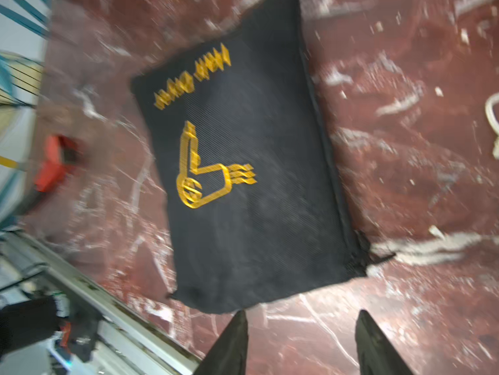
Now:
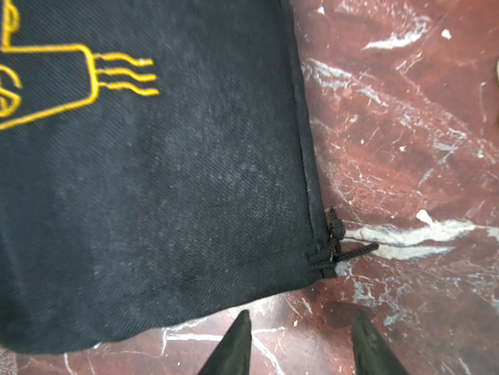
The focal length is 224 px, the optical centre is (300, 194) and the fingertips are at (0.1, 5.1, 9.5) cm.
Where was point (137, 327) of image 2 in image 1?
[253, 301]
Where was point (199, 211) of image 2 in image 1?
[279, 239]
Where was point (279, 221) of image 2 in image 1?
[324, 242]
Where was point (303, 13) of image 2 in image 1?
[331, 97]
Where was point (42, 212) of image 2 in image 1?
[210, 244]
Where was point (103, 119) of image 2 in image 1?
[232, 197]
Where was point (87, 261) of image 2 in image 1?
[230, 267]
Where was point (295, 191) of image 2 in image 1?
[332, 222]
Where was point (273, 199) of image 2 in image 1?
[319, 229]
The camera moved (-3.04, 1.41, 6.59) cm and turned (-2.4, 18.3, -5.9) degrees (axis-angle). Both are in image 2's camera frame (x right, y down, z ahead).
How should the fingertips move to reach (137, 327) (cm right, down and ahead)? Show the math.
In image 1: (253, 301)
Lens distortion: small, but non-square pixels can throw off triangulation
Depth ≈ 9.4 cm
Right of the camera ≈ -6.8 cm
Down from the camera ≈ 5.2 cm
Offset = (right, down, depth) - fingertips = (-6.8, 5.2, 9.4) - (0.1, 5.1, 9.5) = (-6.9, 0.1, -0.1) cm
Between the fingers? no
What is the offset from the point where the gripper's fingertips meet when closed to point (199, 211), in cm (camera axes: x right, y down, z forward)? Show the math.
In image 1: (279, 239)
Lens distortion: small, but non-square pixels can throw off triangulation
Depth ≈ 9.6 cm
Right of the camera = (x - centre x) · depth / focal length = (199 - 300) · 9.6 / 224 = -4.3 cm
Down from the camera = (y - centre y) · depth / focal length = (211 - 194) · 9.6 / 224 = 0.7 cm
Offset = (right, down, depth) - fingertips = (-4.3, 0.7, 9.6) - (0.1, 5.1, 9.5) = (-4.4, -4.4, 0.1) cm
Between the fingers? no
